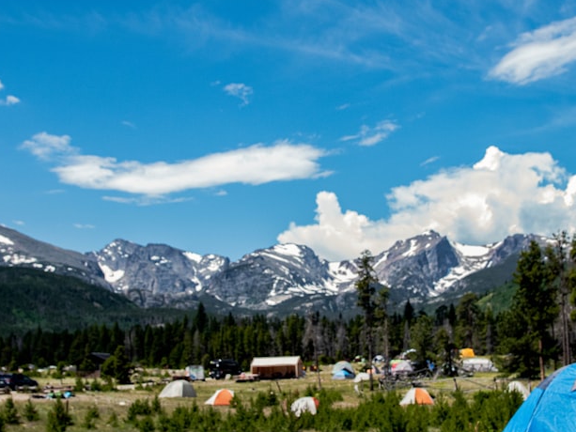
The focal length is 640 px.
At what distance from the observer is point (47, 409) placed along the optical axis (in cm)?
3751

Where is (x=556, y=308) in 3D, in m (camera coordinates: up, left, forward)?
(-7.73, -22.44, 51.02)

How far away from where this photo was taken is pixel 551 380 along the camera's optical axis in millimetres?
12524

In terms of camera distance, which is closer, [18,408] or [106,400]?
[18,408]

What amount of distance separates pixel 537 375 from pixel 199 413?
3669 cm

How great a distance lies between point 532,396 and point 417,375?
62918 mm

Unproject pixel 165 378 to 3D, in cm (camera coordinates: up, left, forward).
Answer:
(-1975, 1460, 7803)

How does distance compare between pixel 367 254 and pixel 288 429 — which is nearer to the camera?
pixel 288 429

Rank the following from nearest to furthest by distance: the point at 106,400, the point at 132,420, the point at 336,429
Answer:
the point at 336,429 < the point at 132,420 < the point at 106,400

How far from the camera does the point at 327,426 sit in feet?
98.5

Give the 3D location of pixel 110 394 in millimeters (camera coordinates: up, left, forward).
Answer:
(-14637, 14339, 53052)

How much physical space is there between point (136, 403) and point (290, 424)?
73.6ft

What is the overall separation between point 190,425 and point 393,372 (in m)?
46.4

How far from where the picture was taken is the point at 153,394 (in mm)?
54396

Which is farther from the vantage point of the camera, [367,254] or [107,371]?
[107,371]

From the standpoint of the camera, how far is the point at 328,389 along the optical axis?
58.2 metres

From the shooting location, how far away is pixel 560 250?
47600 millimetres

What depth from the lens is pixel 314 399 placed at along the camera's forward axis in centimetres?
3867

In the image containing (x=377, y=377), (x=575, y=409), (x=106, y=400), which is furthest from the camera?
(x=377, y=377)

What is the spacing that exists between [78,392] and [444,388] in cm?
3133

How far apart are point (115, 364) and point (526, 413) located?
213 feet

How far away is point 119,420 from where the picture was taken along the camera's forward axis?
1419 inches

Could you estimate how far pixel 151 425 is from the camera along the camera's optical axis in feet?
88.2
